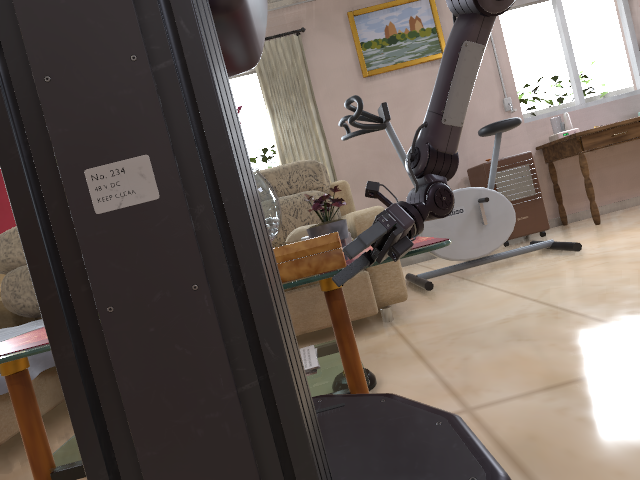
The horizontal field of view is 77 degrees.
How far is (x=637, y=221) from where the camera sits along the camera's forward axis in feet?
9.699

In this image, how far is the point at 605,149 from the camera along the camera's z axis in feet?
12.206

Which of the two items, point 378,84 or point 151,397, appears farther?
point 378,84

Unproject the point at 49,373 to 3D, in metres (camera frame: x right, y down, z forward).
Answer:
(-1.182, 0.583, 1.752)

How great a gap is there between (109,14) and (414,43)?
3.854 meters

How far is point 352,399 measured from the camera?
65.0 cm

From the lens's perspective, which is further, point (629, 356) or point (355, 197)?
point (355, 197)

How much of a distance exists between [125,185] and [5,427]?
1718 millimetres

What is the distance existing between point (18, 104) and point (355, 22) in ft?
12.631

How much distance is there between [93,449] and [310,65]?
12.314 ft

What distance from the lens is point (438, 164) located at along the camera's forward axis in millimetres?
705

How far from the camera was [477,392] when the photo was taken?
3.588 feet

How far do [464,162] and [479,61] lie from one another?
323.2 centimetres

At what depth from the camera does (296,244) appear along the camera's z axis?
0.833 m

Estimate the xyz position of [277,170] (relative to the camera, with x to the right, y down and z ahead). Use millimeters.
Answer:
(-290, -474, 2735)

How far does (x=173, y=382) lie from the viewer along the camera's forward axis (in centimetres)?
28.4

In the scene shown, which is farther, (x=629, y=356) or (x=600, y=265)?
(x=600, y=265)

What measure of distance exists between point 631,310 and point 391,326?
3.022 feet

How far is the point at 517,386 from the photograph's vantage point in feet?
3.514

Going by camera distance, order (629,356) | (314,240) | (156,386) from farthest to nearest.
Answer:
1. (629,356)
2. (314,240)
3. (156,386)

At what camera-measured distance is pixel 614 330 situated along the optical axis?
4.121 feet

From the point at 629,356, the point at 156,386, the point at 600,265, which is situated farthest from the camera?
the point at 600,265

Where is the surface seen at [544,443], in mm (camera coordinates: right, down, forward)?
(460, 417, 821)
